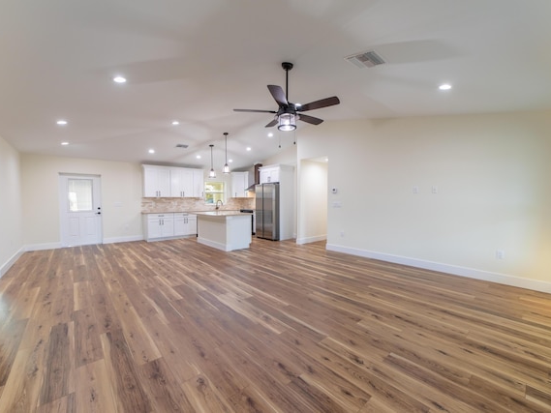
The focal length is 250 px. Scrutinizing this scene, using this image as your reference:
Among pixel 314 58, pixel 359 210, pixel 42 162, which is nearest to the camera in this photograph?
pixel 314 58

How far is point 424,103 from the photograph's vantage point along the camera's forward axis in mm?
3839

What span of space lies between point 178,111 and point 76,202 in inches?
200

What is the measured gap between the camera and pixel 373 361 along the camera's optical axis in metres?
2.04

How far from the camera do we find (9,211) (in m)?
5.27

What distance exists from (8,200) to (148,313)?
15.5 feet

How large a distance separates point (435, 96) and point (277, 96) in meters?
2.35

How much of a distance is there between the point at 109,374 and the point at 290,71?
3.47 meters

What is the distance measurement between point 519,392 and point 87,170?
916 cm

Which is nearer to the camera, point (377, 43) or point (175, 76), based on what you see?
point (377, 43)

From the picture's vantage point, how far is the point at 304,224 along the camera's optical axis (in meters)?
7.10

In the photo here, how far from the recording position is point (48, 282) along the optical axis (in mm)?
4061

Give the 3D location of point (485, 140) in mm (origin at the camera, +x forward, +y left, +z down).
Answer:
(3911, -3322, -1037)

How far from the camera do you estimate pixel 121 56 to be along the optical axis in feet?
8.21

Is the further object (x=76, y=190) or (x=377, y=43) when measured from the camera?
(x=76, y=190)

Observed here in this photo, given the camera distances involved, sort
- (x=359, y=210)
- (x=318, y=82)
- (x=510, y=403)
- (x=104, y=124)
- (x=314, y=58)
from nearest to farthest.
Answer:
(x=510, y=403) → (x=314, y=58) → (x=318, y=82) → (x=104, y=124) → (x=359, y=210)

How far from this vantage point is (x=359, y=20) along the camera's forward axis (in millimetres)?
2089

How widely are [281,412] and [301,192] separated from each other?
566 centimetres

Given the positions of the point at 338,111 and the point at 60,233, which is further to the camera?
the point at 60,233

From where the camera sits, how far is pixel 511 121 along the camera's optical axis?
369cm

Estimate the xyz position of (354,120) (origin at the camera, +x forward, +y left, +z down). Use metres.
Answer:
(5.55, -1.76, -1.90)

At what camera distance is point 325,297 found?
3.33m

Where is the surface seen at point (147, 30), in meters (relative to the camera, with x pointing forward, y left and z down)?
(2.15, 1.06, -1.47)
